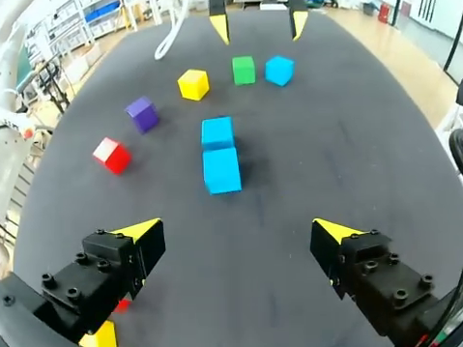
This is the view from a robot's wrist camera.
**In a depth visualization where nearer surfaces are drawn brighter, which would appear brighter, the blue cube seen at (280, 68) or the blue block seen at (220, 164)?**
The blue block

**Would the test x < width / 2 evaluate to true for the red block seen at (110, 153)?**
Yes

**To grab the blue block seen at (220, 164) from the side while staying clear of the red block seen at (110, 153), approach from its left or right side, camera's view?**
Right

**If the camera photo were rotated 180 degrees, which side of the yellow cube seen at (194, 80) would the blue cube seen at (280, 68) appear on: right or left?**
Left

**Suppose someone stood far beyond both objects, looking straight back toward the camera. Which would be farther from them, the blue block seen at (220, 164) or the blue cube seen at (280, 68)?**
The blue block

